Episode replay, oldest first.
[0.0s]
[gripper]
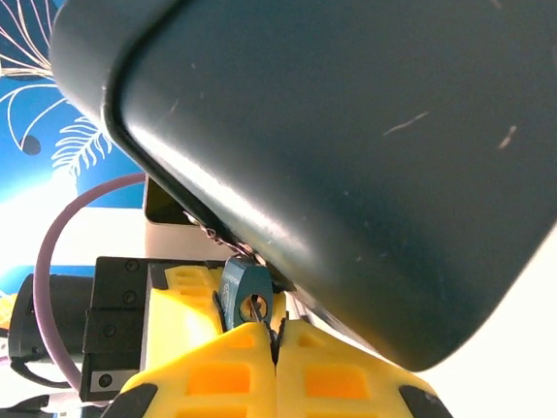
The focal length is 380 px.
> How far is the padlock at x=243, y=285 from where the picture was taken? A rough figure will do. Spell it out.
Twelve centimetres.
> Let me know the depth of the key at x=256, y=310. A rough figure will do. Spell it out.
Twelve centimetres.
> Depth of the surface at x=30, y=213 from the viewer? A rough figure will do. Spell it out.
Seventy-one centimetres.
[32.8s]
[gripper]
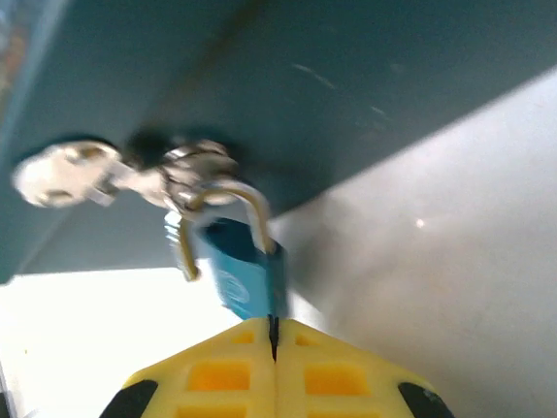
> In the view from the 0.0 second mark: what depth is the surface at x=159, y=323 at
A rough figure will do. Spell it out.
Thirteen centimetres.
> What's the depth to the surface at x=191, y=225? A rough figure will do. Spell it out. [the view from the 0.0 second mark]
Twenty centimetres.
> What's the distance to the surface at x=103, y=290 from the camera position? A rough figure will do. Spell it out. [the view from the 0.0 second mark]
Eighteen centimetres.
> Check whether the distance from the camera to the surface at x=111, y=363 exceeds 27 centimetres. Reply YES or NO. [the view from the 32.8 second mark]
NO.
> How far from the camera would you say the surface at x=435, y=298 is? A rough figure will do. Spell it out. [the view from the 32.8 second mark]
Eight centimetres.
